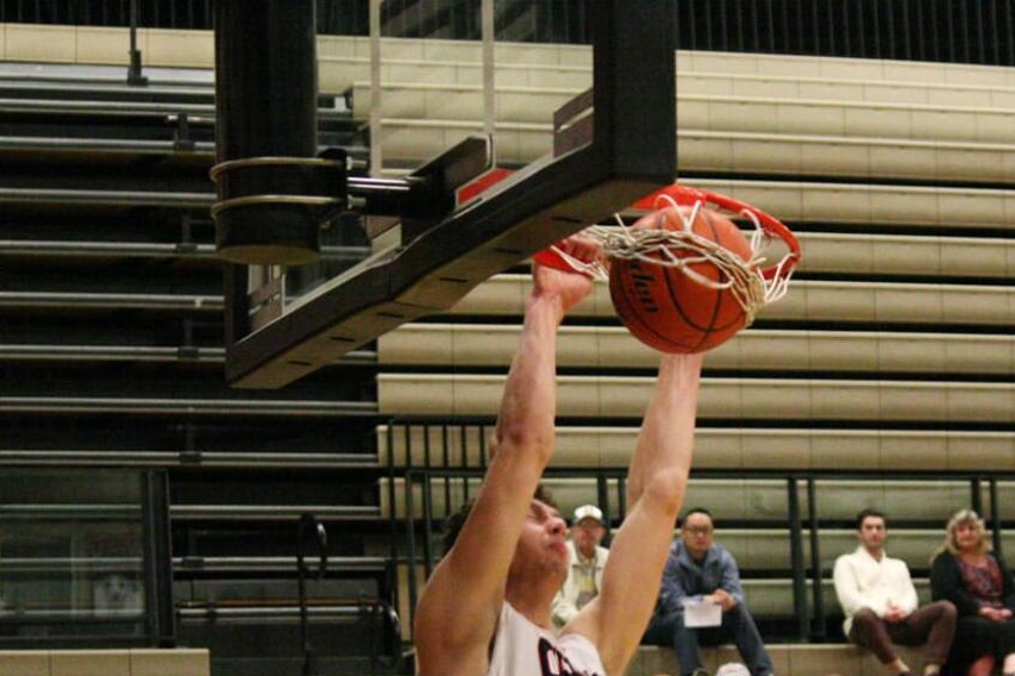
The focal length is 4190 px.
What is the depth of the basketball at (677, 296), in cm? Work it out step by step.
Edge pixels: (679, 206), (679, 355)
True span ~ 29.6 cm
Span in pixels = 355 - 206 = 149 px
Depth = focal length * true span / span in pixels = 4190 * 29.6 / 149 = 832.4 cm
